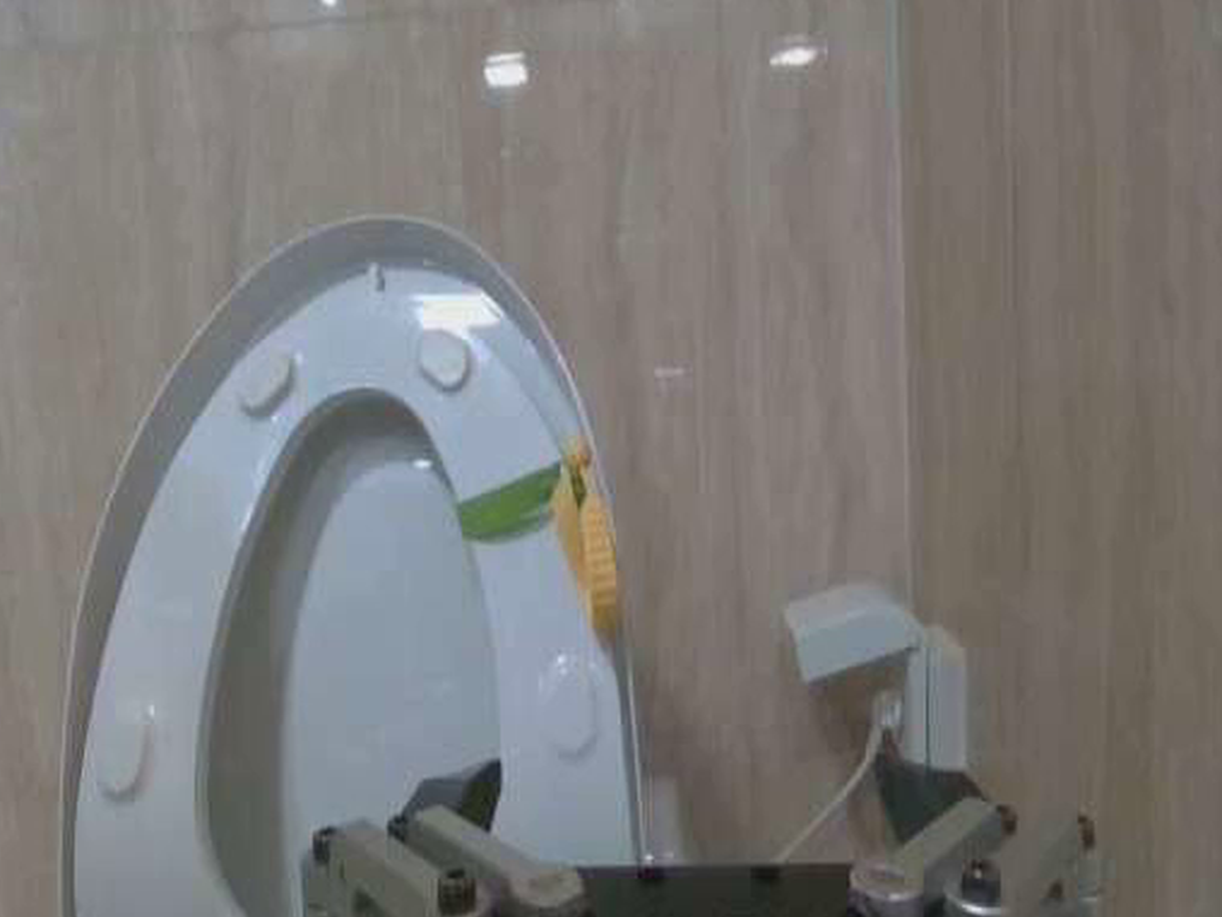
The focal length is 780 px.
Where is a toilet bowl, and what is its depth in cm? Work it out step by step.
Position in the image: (347, 605)
Endpoints: (73, 657), (626, 675)
Span in the image = sqrt((626 - 73)^2 + (675 - 657)^2) = 553 px
Actual span ≈ 37.8 cm
Depth = focal length * actual span / span in the image = 780 * 37.8 / 553 = 53.3 cm
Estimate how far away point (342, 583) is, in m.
0.579
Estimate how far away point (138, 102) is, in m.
0.811
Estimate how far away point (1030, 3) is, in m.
0.552
